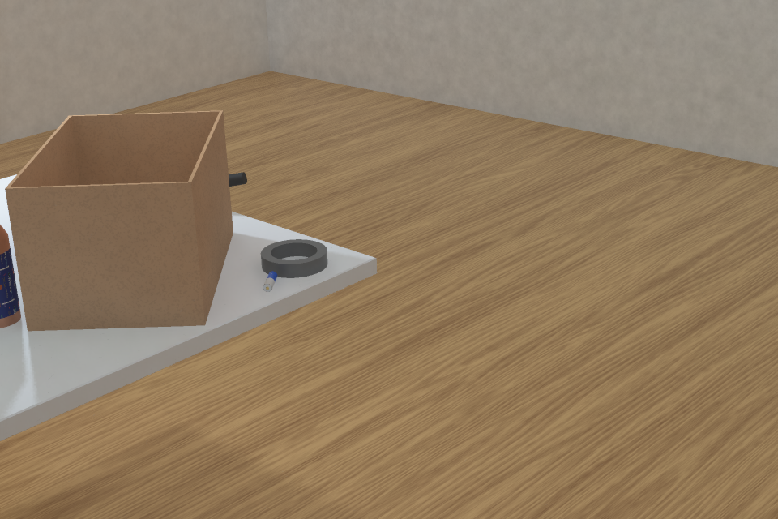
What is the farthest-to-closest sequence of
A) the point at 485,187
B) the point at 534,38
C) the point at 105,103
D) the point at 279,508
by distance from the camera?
the point at 105,103, the point at 534,38, the point at 485,187, the point at 279,508

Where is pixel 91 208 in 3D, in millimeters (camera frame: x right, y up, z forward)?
(-417, 72, 1702)

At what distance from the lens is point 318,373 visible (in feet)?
10.99

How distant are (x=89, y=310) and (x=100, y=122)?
41.7 centimetres

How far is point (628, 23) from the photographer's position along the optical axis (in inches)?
202.28

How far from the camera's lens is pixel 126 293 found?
175.2 cm

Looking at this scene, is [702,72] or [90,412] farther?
[702,72]

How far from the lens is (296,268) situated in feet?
6.30

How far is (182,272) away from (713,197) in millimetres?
3229

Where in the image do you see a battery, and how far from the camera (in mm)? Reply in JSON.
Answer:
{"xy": [270, 281], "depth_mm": 1881}

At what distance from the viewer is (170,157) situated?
206.6 centimetres

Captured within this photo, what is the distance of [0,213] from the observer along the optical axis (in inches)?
88.72

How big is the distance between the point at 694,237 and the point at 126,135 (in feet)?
8.64

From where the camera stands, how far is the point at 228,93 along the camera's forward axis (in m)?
6.27

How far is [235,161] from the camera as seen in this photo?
5.18m

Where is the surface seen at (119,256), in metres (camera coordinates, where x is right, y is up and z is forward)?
(-0.385, 0.004, 1.730)

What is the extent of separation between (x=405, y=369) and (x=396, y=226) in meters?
1.12
